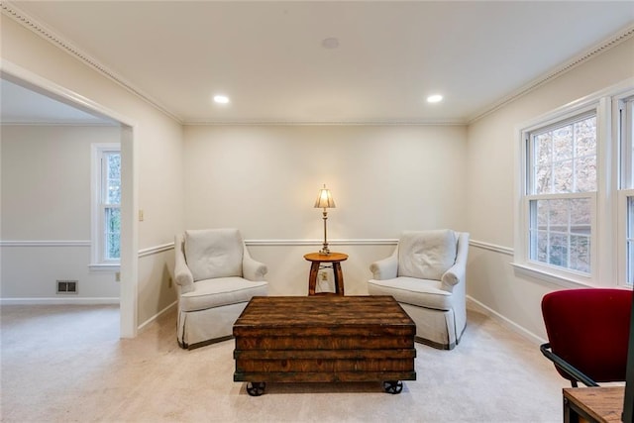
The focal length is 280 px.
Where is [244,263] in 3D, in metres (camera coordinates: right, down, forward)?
(-0.80, 0.57, 3.09)

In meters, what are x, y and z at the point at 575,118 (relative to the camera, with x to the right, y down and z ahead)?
(2.03, -0.73, 2.21)

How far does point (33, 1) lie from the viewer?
154cm

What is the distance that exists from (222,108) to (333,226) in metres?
1.89

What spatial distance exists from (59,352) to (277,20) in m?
3.05

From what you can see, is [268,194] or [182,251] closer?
[182,251]

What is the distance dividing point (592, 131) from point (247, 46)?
260 cm

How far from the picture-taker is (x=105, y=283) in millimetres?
3514

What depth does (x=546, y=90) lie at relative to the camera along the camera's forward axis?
2385 mm

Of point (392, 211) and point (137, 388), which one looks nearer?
point (137, 388)

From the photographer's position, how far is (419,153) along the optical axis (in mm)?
3576

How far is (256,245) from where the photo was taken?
11.7 feet

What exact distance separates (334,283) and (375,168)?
1.55m

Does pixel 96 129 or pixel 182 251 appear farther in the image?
pixel 96 129

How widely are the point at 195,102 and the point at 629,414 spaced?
3436 millimetres

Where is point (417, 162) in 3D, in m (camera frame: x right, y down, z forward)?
(1.28, -0.62, 3.58)

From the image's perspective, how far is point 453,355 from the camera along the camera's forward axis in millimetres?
2273

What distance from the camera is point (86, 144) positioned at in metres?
3.52

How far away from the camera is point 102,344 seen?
2.46m

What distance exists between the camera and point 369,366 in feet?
5.83

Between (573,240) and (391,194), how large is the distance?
179cm

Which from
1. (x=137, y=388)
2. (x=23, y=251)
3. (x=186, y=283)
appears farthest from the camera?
(x=23, y=251)

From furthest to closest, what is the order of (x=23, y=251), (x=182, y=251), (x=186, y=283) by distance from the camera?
(x=23, y=251), (x=182, y=251), (x=186, y=283)
